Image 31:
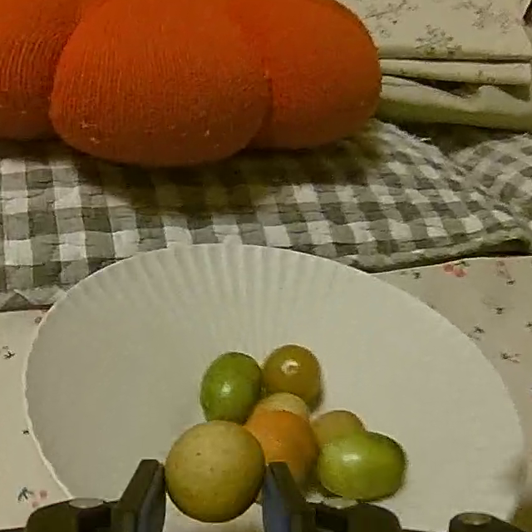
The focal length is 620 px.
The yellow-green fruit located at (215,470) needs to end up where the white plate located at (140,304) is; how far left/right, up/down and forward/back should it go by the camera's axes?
Left: 36 mm; up: 45 mm; forward: 155 mm.
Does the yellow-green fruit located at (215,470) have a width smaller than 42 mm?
Yep.
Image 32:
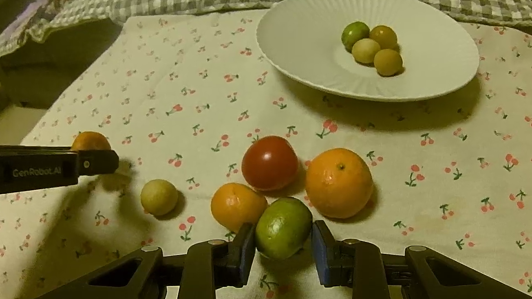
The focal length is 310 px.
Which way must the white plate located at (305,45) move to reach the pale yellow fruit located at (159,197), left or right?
Left.
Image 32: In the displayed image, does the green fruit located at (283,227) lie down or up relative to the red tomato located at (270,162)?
Down.
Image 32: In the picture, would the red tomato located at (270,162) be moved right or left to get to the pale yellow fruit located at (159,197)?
Left.
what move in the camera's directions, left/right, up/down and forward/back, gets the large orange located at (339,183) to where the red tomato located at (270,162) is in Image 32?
Left: 40 mm; up: 11 mm; forward: 20 mm.
